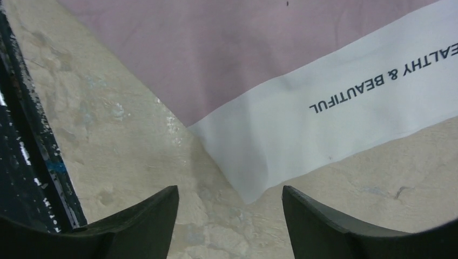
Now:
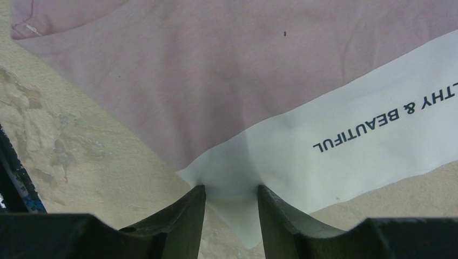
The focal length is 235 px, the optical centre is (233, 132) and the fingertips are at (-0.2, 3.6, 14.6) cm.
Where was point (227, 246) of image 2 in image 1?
[230, 207]
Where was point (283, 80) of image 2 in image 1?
[285, 44]
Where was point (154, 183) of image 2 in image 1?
[167, 144]
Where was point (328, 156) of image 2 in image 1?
[322, 117]
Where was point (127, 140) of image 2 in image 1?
[145, 102]
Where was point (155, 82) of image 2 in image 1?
[174, 43]
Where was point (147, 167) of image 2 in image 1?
[161, 128]
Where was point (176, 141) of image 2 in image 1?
[189, 99]
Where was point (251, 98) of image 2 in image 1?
[257, 60]
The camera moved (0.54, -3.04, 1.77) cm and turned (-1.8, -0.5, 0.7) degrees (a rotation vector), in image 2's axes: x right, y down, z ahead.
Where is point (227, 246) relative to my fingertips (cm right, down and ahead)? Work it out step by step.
Match in image 1: (230, 207)
Lens distortion: small
With the camera's turn undone = (230, 207) rotated by (1.8, 0.5, -0.7) degrees = (233, 199)
Shift in y = 199 - 246 = -47 px
Pixels from centre = 199 - 132 = 67 px
Depth = (focal length * move down - pixels from centre * move ahead) / shift = (235 * (-3.04) - 67 * 1.77) / (-47) = (-714.4 - 118.59) / (-47) = -832.99 / (-47) = 17.7 cm
Right of the camera = (x - centre x) * depth / focal length = (227 - 233) * 17.7 / 235 = -0.5 cm
Down from the camera = (y - centre y) * depth / focal length = (246 - 132) * 17.7 / 235 = 8.6 cm
Offset = (right, down, depth) - fingertips = (-0.5, 8.6, 17.7) - (-0.2, 3.6, 14.6) = (-0.3, 5.0, 3.1) cm
Between the fingers? no
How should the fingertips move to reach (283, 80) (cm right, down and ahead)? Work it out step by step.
Match in image 1: (285, 44)
Lens distortion: small
With the camera's turn undone = (285, 44) rotated by (1.8, 0.5, -0.7) degrees = (287, 35)
Shift in y = 35 - 80 = -45 px
Pixels from centre = 35 - 132 = -97 px
Depth = (focal length * move down - pixels from centre * move ahead) / shift = (235 * (-3.04) - (-97) * 1.77) / (-45) = (-714.4 - (-171.69)) / (-45) = -542.71 / (-45) = 12.1 cm
Right of the camera = (x - centre x) * depth / focal length = (283 - 233) * 12.1 / 235 = 2.6 cm
Down from the camera = (y - centre y) * depth / focal length = (80 - 132) * 12.1 / 235 = -2.7 cm
Offset = (right, down, depth) - fingertips = (2.6, -2.7, 12.1) - (-0.2, 3.6, 14.6) = (2.8, -6.3, -2.5) cm
Between the fingers? no
